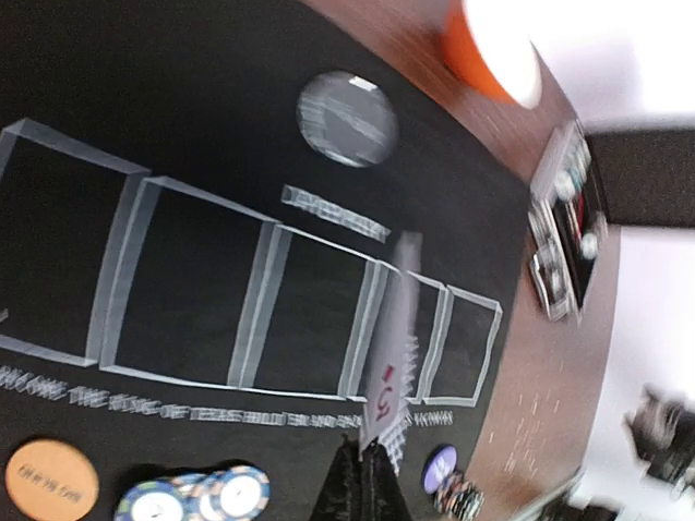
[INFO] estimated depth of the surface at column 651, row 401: 30cm
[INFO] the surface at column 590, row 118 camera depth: 54cm
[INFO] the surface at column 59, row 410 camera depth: 13cm
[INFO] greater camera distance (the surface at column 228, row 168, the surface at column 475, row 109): The surface at column 475, row 109
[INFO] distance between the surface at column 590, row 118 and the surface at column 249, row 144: 64cm
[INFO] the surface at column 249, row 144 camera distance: 19cm
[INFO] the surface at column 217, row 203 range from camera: 18cm
